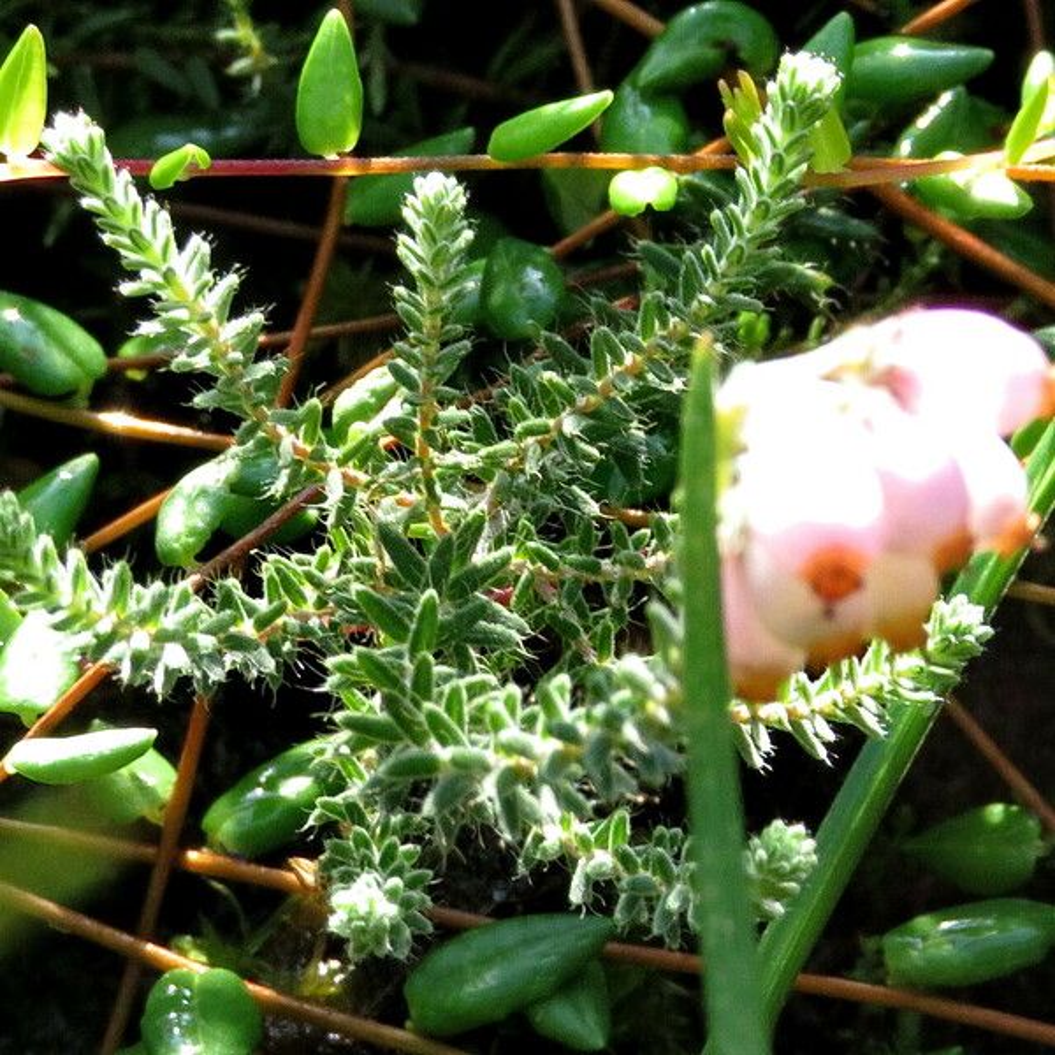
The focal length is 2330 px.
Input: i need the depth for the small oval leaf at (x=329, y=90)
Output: 0.152 metres
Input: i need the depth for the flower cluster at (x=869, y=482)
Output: 0.104 metres
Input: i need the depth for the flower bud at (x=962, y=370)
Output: 0.109 metres
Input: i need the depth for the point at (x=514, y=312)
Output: 0.160 metres
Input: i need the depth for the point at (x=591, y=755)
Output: 0.113 metres
